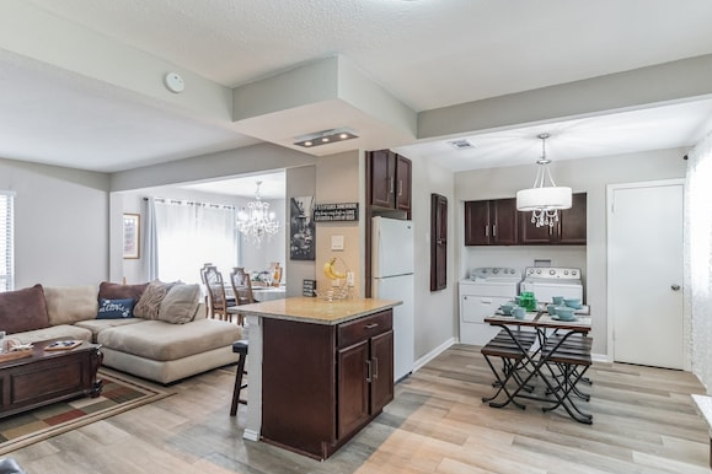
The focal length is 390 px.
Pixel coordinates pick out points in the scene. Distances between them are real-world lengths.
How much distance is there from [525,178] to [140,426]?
495 cm

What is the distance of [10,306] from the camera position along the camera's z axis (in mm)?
4422

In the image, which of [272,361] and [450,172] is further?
[450,172]

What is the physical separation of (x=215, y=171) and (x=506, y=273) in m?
4.16

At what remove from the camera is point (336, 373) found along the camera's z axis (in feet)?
8.36

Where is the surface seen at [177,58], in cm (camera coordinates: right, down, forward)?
(-106, -107, 237)

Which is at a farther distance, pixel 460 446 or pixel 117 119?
pixel 117 119

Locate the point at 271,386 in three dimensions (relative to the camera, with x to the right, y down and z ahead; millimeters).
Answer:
(-586, 1034, 2755)

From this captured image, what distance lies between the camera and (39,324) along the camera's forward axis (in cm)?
458

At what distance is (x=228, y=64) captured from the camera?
245cm

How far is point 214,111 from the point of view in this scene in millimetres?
2704

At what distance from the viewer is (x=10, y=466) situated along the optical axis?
159cm

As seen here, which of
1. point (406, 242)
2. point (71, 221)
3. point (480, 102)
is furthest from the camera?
point (71, 221)

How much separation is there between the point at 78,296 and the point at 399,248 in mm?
4155

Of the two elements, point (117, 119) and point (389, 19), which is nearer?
point (389, 19)

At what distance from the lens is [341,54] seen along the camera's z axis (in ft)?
7.58

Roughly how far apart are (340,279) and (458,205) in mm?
2896

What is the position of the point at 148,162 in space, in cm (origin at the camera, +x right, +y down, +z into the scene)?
(-274, -98, 525)

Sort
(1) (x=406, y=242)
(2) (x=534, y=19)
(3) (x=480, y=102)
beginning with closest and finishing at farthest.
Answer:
1. (2) (x=534, y=19)
2. (3) (x=480, y=102)
3. (1) (x=406, y=242)

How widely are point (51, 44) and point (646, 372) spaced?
568 centimetres

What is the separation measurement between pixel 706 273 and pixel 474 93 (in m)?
2.77

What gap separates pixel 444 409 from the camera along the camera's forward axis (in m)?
3.30

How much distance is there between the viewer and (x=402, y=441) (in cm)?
276
